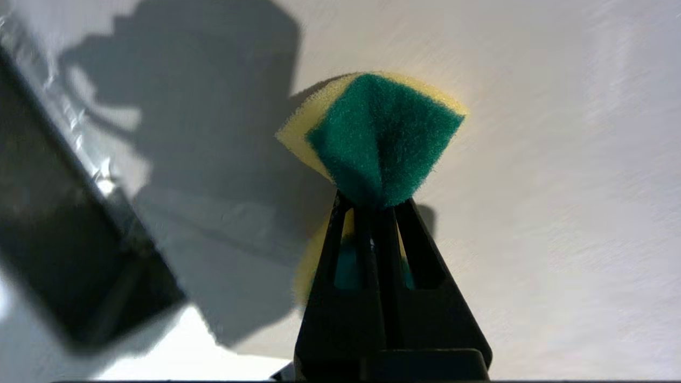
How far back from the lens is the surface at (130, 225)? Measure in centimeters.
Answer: approx. 45.5cm
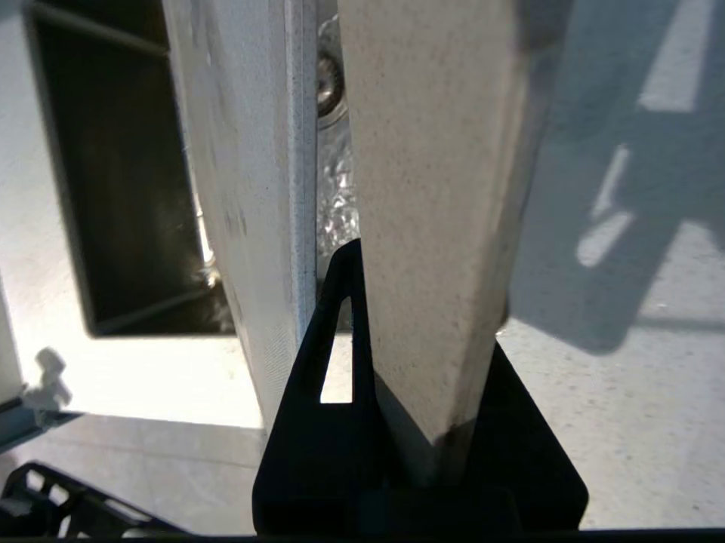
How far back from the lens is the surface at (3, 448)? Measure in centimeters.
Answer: approx. 67.0cm
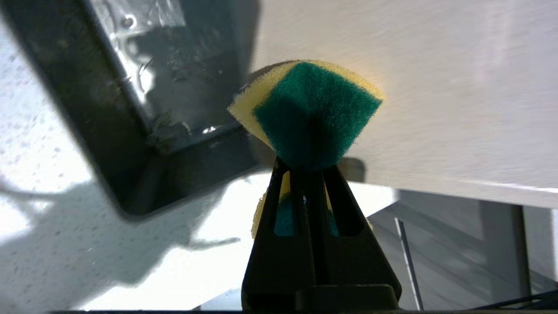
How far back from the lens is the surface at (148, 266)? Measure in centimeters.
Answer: approx. 25.8cm
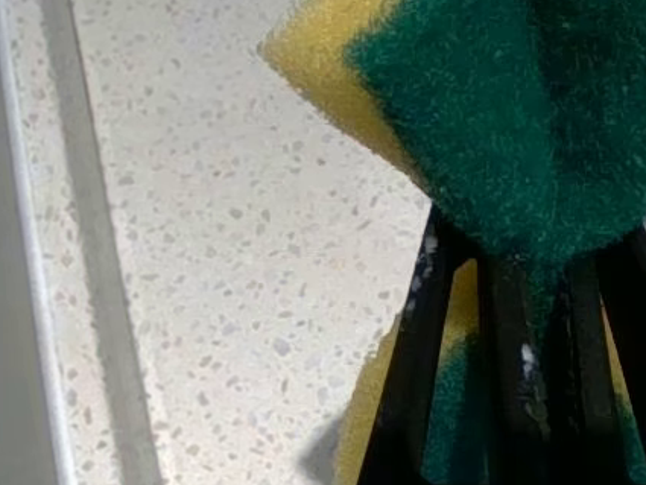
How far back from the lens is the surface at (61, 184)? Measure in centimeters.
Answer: approx. 30.9cm
